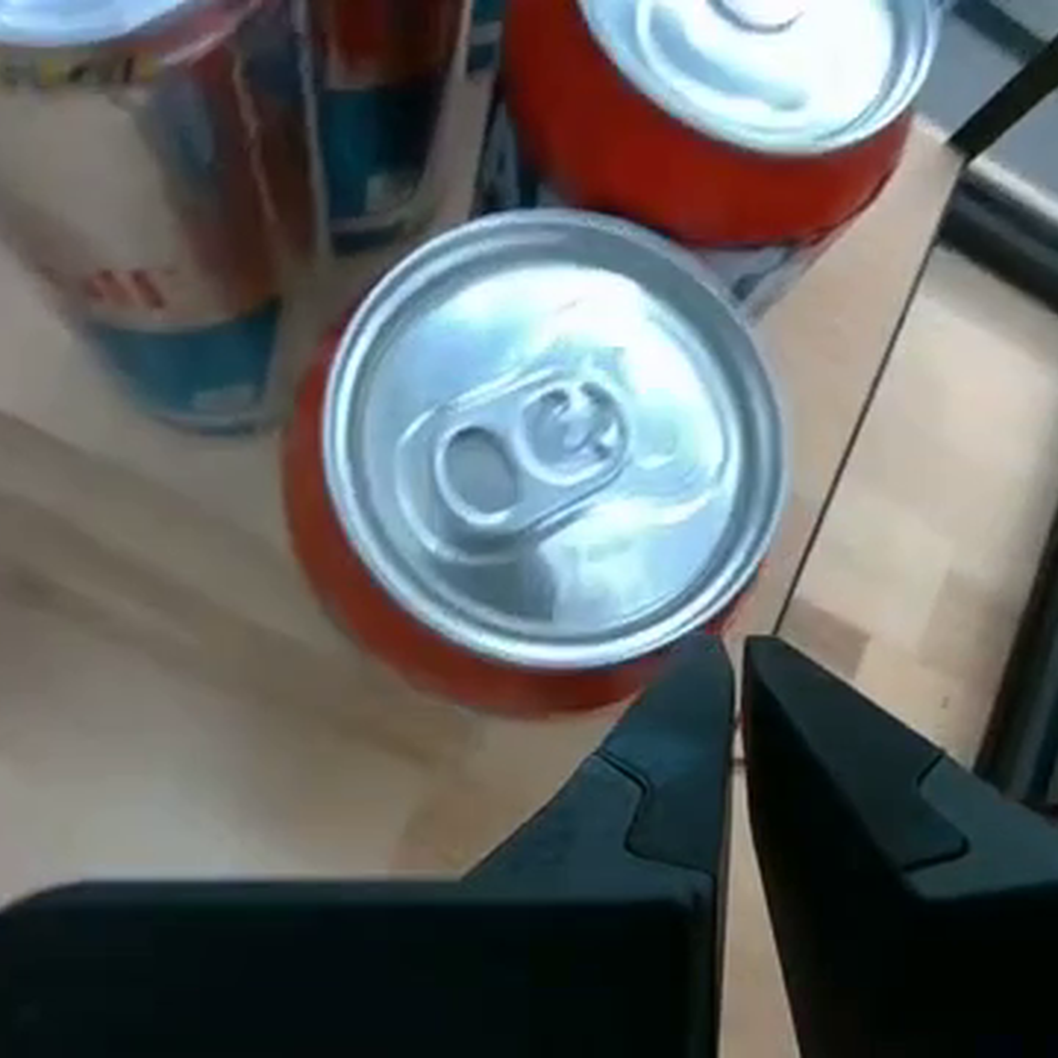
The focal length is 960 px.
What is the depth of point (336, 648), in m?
0.256
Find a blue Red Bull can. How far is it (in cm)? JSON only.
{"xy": [113, 107], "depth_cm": 10.1}
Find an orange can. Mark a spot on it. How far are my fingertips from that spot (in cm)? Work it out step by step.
Where the fingertips would meet: at (754, 682), depth ≈ 10.9 cm
Orange can: at (536, 445), depth ≈ 10.9 cm
Forward = object depth - fingertip depth = 10.9 - 10.9 = 0.0 cm
Right of the fingertips ≈ -2.5 cm
Down from the fingertips ≈ -2.7 cm
Distance = √(forward² + right² + down²) = √(0.0² + (-2.5)² + (-2.7)²) = 3.7 cm
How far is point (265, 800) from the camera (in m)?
0.244
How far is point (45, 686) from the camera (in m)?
0.235
